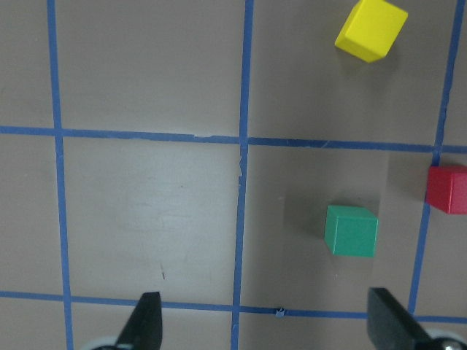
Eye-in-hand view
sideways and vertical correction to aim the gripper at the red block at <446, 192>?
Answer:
It needs 0.232 m right and 0.014 m up.
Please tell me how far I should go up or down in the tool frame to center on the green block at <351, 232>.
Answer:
It's 0.036 m down in the gripper's frame.
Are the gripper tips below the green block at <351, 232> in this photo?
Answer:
Yes.
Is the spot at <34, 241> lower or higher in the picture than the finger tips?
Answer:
In the picture, the spot at <34, 241> appears higher than the finger tips.
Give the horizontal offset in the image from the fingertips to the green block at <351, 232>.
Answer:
That's 0.125 m right.
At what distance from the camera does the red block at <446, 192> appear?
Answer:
Around 0.390 m.
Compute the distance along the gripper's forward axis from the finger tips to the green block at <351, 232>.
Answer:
Around 0.239 m to go.
